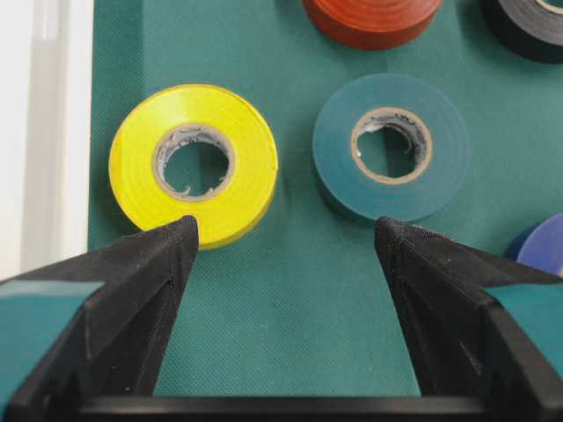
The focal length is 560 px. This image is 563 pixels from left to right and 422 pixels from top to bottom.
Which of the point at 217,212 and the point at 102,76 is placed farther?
the point at 102,76

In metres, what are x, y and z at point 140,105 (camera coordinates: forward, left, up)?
(0.250, 0.059, 0.045)

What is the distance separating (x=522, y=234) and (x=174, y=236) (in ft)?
0.582

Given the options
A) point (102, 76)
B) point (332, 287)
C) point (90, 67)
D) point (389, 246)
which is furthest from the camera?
point (102, 76)

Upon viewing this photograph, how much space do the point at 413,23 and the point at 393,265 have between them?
15.5cm

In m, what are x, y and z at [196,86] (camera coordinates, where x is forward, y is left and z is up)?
(0.252, 0.034, 0.054)

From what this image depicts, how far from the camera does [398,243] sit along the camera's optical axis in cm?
14.6

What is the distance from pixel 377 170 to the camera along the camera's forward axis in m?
0.265

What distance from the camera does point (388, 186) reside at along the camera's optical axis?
0.805 ft

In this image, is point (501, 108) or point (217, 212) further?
point (501, 108)

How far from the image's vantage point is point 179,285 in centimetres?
15.0

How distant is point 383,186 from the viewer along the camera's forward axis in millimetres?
245

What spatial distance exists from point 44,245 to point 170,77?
0.098 m

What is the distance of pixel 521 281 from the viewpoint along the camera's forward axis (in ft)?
0.345

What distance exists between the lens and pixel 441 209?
0.858 feet

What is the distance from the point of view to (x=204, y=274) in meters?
0.251

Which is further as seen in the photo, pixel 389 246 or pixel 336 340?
pixel 336 340

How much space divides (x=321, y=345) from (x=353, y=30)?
5.78 inches

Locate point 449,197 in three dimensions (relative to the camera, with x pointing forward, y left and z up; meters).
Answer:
(0.245, -0.077, 0.004)

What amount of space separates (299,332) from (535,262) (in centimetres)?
10.6

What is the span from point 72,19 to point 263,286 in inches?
5.46

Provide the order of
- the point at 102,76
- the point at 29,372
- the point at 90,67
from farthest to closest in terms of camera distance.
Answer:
the point at 102,76 → the point at 90,67 → the point at 29,372

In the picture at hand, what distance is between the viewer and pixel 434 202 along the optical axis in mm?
244
